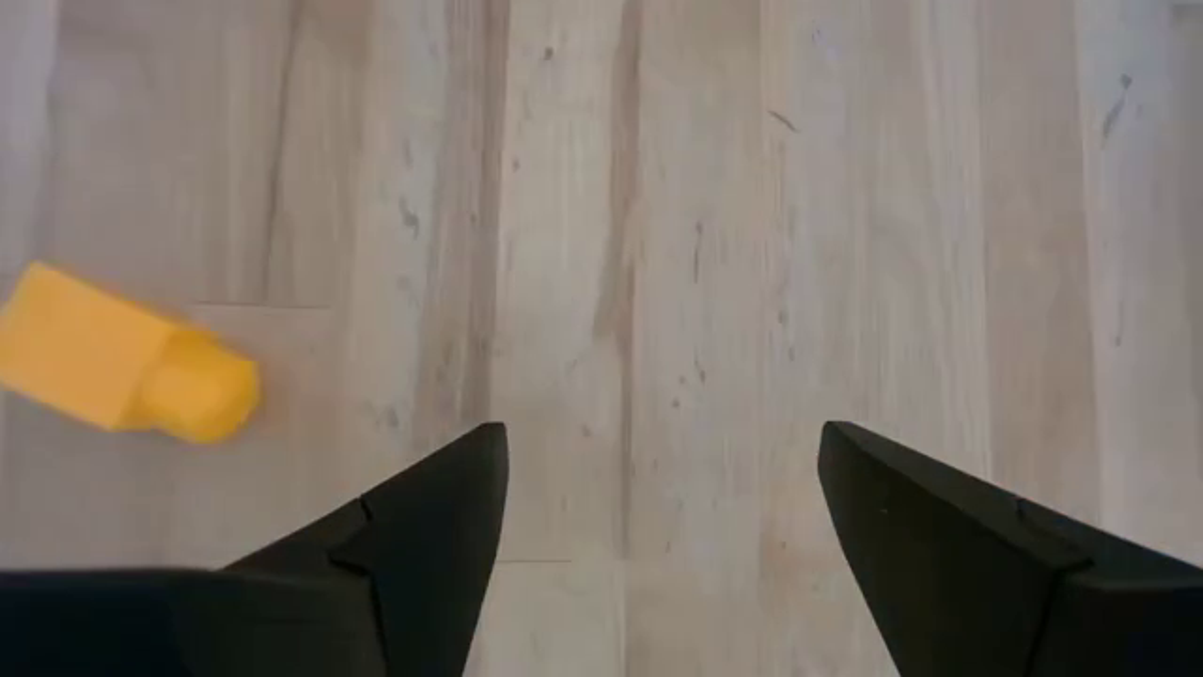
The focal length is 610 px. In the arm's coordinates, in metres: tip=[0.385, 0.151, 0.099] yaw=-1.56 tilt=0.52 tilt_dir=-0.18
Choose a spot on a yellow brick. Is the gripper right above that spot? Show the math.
Yellow brick: pixel (123, 367)
Where the gripper would land: (604, 441)
Offset right in the image ≈ -0.130 m
Offset up in the image ≈ 0.019 m
Image right, in the arm's axes = (cos(yaw), sin(yaw)) = (cos(-1.56), sin(-1.56)) = (0.011, -1.000)
Image up, in the arm's axes = (-sin(yaw), cos(yaw)) = (1.000, 0.011)
Move = offset right · image right + offset up · image up = -0.130 · (0.011, -1.000) + 0.019 · (1.000, 0.011) = (0.018, 0.130) m
New position = tip + move = (0.385, 0.151) + (0.018, 0.130) = (0.403, 0.281) m
Length of the move = √(0.018² + 0.130²) = 0.131 m
Lined up (within 0.02 m)? 0.131 ≥ 0.02, so no
